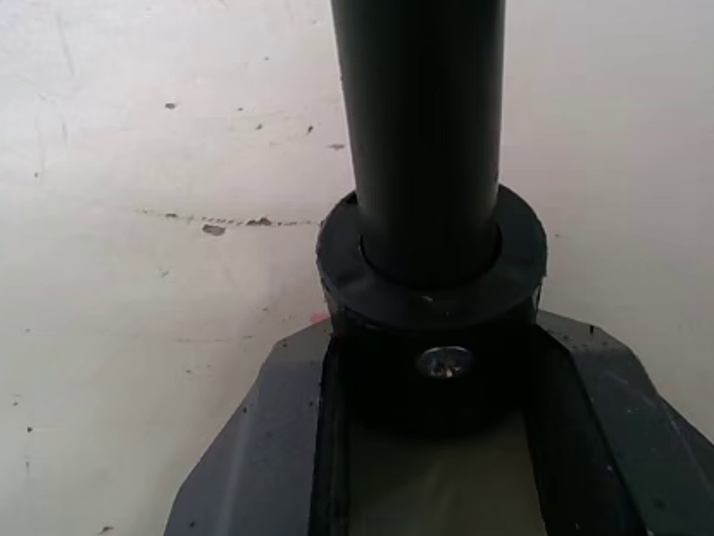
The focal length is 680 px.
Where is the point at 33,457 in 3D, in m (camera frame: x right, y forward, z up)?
(-0.046, 0.098, -0.027)

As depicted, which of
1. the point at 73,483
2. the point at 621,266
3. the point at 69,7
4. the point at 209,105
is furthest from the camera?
the point at 69,7

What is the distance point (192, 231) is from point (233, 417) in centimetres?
5.9

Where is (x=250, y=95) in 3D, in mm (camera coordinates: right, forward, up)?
(-23, 151, 38)

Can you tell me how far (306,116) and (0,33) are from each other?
3.52 inches

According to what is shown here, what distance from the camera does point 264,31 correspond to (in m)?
0.169

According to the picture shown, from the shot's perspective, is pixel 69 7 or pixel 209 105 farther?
pixel 69 7

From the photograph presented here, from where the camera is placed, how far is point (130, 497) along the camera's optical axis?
3.67 inches

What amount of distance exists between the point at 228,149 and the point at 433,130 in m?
0.081

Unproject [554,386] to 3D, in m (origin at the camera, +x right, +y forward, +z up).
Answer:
(0.023, 0.079, -0.014)

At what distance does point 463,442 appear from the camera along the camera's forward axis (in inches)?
3.74

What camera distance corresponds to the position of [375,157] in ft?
0.232

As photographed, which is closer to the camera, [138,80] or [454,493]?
[454,493]

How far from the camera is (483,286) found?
7.8cm

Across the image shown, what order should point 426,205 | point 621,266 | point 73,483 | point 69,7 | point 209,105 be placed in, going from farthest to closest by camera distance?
point 69,7
point 209,105
point 621,266
point 73,483
point 426,205

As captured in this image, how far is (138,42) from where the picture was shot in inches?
6.62

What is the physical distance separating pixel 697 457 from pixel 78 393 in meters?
0.085

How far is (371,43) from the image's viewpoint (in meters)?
0.062

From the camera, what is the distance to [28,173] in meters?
0.138

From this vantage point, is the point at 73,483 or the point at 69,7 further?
the point at 69,7

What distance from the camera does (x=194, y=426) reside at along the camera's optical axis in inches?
3.90

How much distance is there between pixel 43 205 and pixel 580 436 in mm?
108
